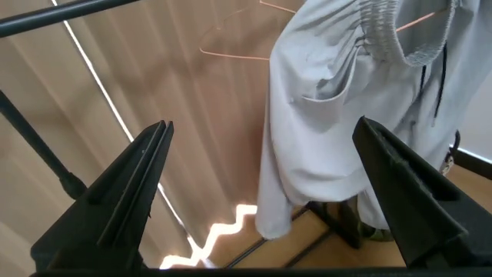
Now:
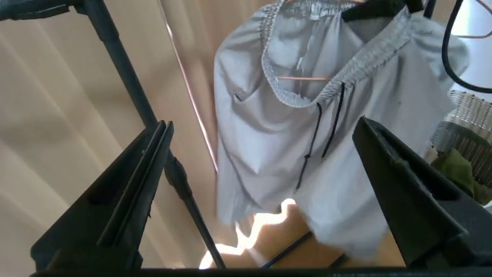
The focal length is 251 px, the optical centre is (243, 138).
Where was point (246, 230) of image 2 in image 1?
[197, 241]
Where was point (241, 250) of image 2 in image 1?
[195, 261]
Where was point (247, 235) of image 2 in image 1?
[199, 246]
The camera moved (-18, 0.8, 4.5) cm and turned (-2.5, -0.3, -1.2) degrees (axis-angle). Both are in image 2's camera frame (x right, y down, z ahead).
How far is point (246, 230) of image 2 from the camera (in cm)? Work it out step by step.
Same point in image 1: (197, 241)
Lens distortion: small
Corrected for the turn = (197, 241) rotated by (2.5, 0.3, 1.2) degrees = (197, 227)
Parallax in x = 197 - 246 = -49 px
Pixels from centre = 197 - 243 = -46 px
Depth = (focal length * move right - pixels from centre * move ahead) / parallax = (251 * (-18) - (-46) * 4.5) / (-49) = (-4518 - (-207)) / (-49) = -4311 / (-49) = 88.0 cm
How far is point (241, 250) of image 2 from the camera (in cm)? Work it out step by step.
Same point in image 1: (195, 261)
Lens distortion: small
Corrected for the turn = (195, 261) rotated by (2.5, 0.3, 1.2) degrees = (195, 247)
Parallax in x = 195 - 241 = -46 px
Pixels from centre = 195 - 243 = -48 px
Depth = (focal length * move right - pixels from centre * move ahead) / parallax = (251 * (-18) - (-48) * 4.5) / (-46) = (-4518 - (-216)) / (-46) = -4302 / (-46) = 93.5 cm
